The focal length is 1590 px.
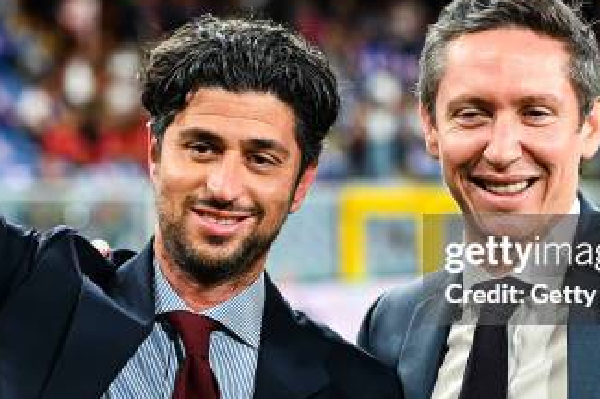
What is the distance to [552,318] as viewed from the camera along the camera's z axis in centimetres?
303

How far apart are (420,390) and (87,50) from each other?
13.4m

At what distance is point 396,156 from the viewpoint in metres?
16.2

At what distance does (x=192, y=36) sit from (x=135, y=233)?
21.6 feet

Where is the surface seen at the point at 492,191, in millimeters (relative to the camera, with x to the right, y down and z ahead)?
(369, -16, 3063)

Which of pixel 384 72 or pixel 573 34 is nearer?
pixel 573 34

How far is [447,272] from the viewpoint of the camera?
3.31 m

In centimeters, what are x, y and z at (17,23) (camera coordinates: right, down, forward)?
(-286, -179, 1614)

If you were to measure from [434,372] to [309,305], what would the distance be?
7.57m

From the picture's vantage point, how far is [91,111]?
15.2 m

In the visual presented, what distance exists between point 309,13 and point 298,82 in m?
16.1

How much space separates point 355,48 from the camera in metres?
18.8

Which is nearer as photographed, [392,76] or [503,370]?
[503,370]

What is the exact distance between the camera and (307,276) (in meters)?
10.8

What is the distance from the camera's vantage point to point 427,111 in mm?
3243

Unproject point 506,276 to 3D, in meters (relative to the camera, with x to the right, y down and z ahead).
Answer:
(0.40, 0.15, 3.10)

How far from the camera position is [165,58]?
10.5 feet

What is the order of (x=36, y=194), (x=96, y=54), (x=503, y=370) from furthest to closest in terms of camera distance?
1. (x=96, y=54)
2. (x=36, y=194)
3. (x=503, y=370)

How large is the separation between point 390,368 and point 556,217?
48 centimetres

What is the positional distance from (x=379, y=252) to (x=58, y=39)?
256 inches

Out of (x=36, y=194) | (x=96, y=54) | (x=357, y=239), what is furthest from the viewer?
(x=96, y=54)

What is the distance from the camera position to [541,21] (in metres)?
3.07

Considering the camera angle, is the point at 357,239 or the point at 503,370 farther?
the point at 357,239
